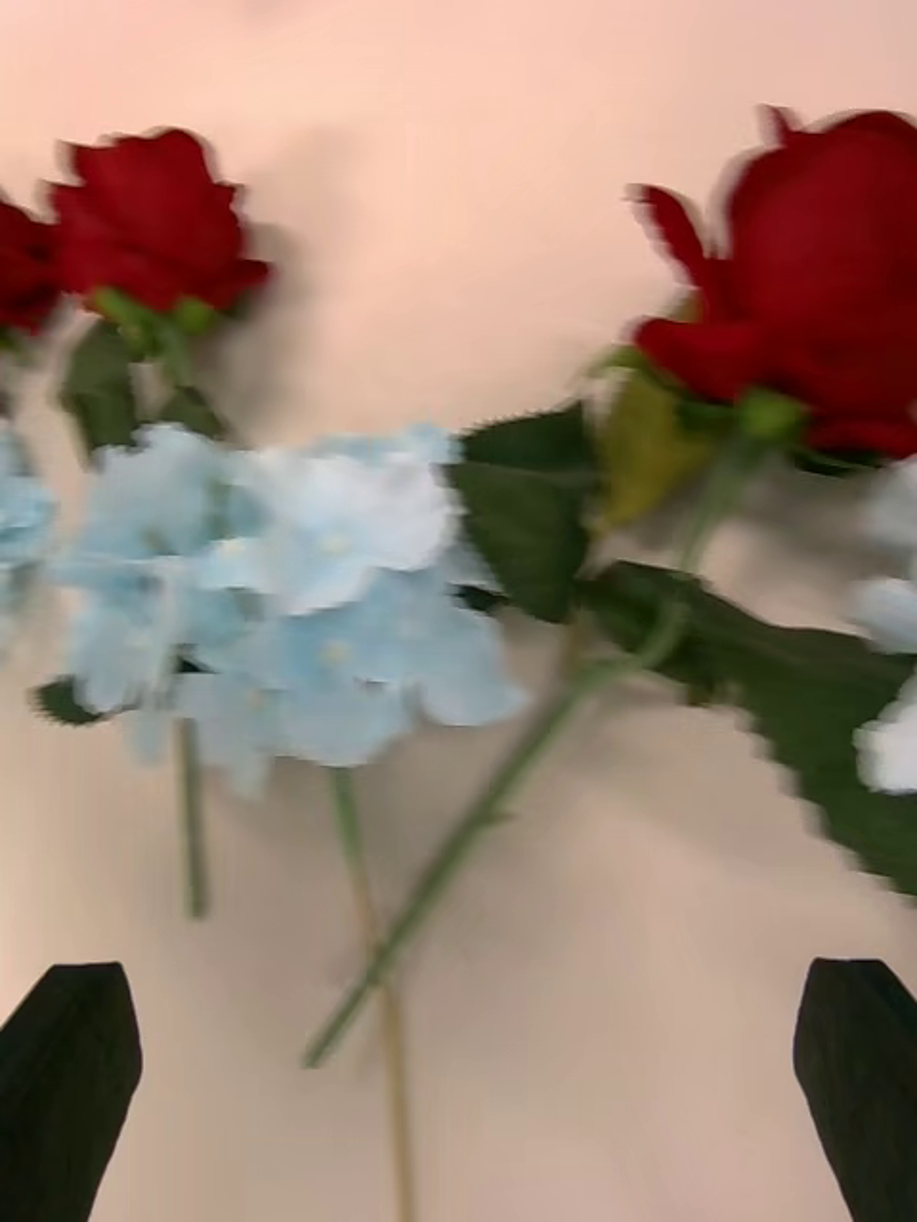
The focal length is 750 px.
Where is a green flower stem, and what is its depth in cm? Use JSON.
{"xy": [740, 455], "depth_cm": 19.8}
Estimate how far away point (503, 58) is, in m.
0.264
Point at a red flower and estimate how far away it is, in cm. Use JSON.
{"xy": [157, 222], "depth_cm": 27.1}
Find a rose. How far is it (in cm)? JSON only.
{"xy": [816, 273], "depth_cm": 14.0}
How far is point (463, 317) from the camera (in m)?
0.265
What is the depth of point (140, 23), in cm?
38.6
